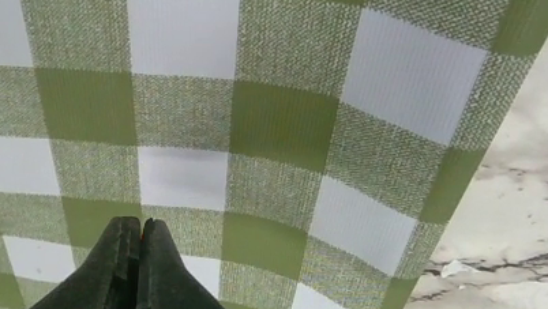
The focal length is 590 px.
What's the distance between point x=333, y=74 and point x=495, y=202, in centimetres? 6.6
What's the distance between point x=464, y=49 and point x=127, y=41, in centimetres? 7.2
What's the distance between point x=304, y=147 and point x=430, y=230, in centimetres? 3.8
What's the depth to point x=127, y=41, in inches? 5.3
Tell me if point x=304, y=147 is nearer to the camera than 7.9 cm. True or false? false
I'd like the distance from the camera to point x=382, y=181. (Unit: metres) 0.153
